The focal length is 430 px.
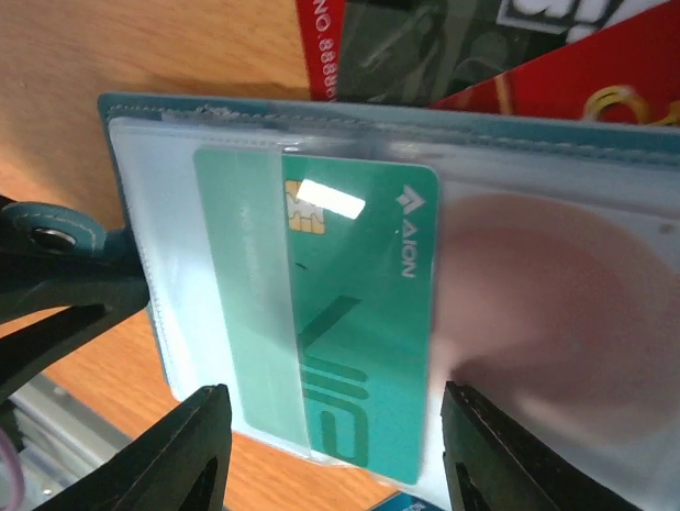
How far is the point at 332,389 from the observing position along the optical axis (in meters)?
0.110

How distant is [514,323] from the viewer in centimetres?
8.2

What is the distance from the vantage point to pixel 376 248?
86 mm

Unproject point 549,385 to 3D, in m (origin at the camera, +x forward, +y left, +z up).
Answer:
(0.085, -0.041, -0.026)

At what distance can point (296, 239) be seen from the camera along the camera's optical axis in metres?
0.093

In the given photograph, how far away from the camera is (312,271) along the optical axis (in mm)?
95

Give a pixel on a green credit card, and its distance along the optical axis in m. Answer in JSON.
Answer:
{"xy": [365, 324], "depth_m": 0.096}

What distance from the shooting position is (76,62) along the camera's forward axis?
11.7cm

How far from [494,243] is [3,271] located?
10.1 centimetres

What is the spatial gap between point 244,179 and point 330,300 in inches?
1.27

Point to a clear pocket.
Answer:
[184, 269]

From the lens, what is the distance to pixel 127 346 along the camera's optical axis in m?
0.172

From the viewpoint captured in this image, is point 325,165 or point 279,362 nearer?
point 325,165

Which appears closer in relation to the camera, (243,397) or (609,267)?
(609,267)

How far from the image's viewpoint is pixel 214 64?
0.098 metres

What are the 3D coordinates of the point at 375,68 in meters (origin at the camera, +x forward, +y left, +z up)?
(0.082, -0.007, 0.035)

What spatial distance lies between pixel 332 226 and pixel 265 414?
0.068 meters

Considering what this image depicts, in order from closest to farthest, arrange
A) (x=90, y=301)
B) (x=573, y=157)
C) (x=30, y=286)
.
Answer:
(x=573, y=157) < (x=30, y=286) < (x=90, y=301)
